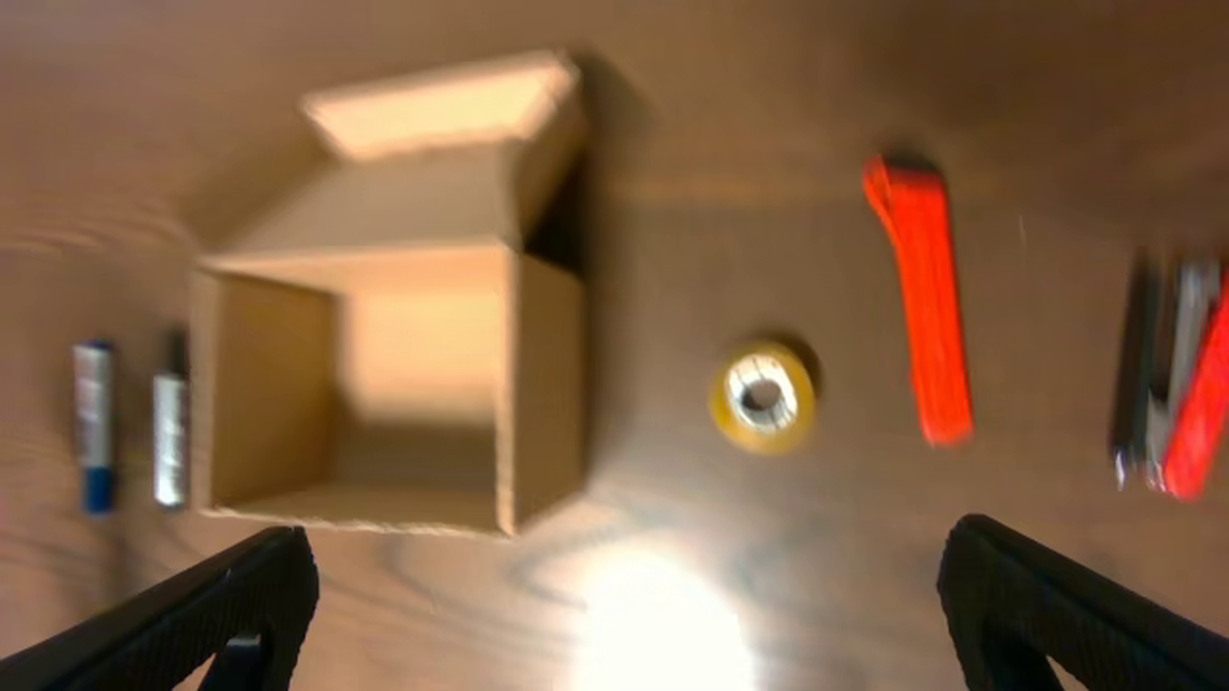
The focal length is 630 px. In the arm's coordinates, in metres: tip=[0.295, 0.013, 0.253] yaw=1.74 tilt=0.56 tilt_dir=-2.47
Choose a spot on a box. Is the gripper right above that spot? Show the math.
Box: at (390, 396)
Going straight down, the gripper lands at: (747, 432)
Gap right in the picture: about -0.238 m
Gap up in the picture: about 0.015 m
Picture right, in the arm's axes = (cos(yaw), sin(yaw)) = (cos(1.74), sin(1.74)) = (-0.168, 0.986)
Picture up, in the arm's axes = (-sin(yaw), cos(yaw)) = (-0.986, -0.168)
Move = gap right * picture right + gap up * picture up = -0.238 * (-0.168, 0.986) + 0.015 * (-0.986, -0.168) = (0.025, -0.237) m
Goal = tip + move = (0.295, 0.013) + (0.025, -0.237) = (0.320, -0.224) m
Distance to move = sqrt(0.025^2 + (-0.237)^2) = 0.238 m
Lined up (within 0.02 m)? 0.238 >= 0.02, so no
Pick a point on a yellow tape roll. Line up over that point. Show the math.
Yellow tape roll: at (761, 396)
Going straight down, the gripper lands at: (747, 432)
Gap right in the picture: about 0.007 m
Gap up in the picture: about 0.019 m
Picture right, in the arm's axes = (cos(yaw), sin(yaw)) = (cos(1.74), sin(1.74)) = (-0.168, 0.986)
Picture up, in the arm's axes = (-sin(yaw), cos(yaw)) = (-0.986, -0.168)
Move = gap right * picture right + gap up * picture up = 0.007 * (-0.168, 0.986) + 0.019 * (-0.986, -0.168) = (-0.020, 0.004) m
Goal = tip + move = (0.295, 0.013) + (-0.020, 0.004) = (0.275, 0.017) m
Distance to move = sqrt((-0.020)^2 + 0.004^2) = 0.02040 m
Lined up before moving (within 0.02 m)? 0.02040 >= 0.02, so no
